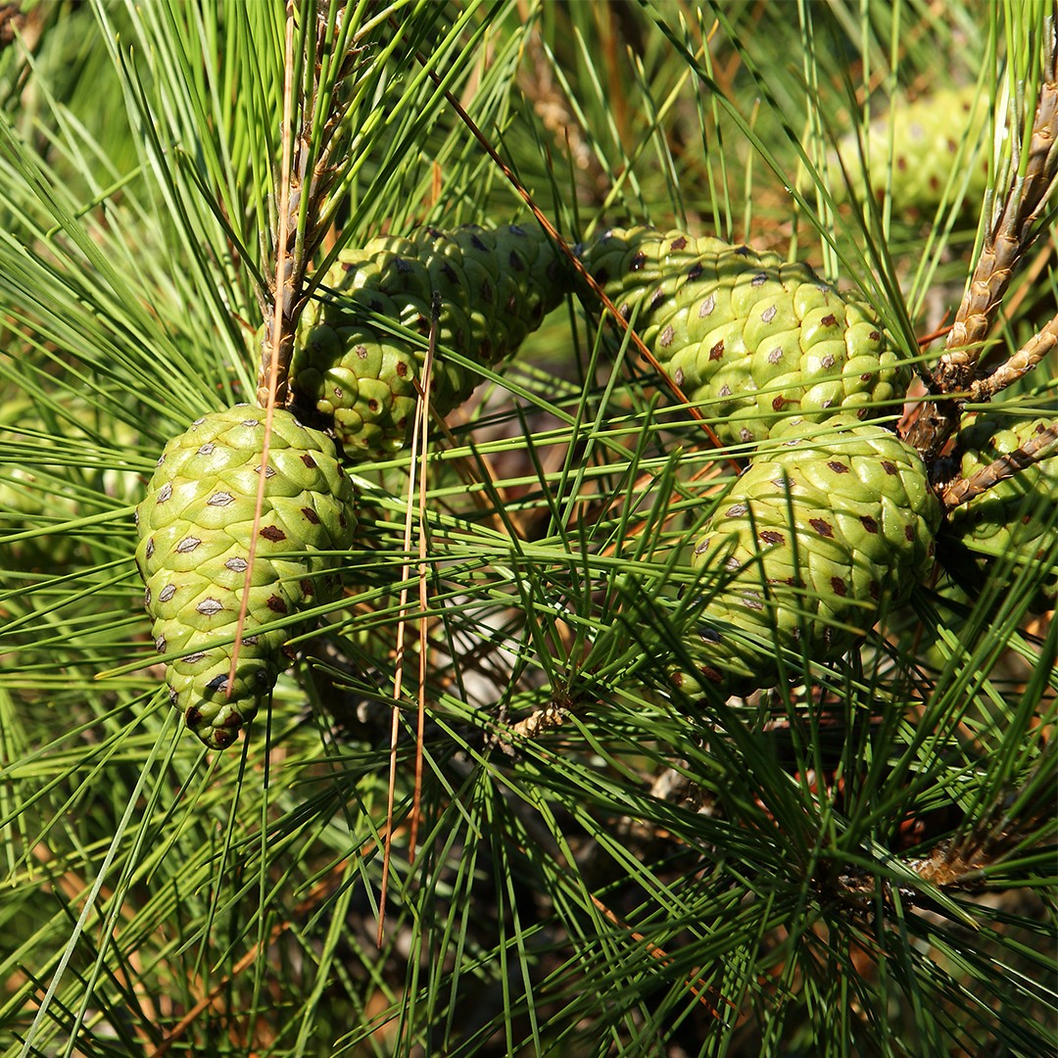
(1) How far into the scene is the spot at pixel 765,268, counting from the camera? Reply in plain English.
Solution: About 41.8 cm from the camera.
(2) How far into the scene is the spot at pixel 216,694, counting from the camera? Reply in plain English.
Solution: About 35.6 cm from the camera.
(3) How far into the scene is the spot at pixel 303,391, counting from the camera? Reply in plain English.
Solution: About 40.7 cm from the camera.
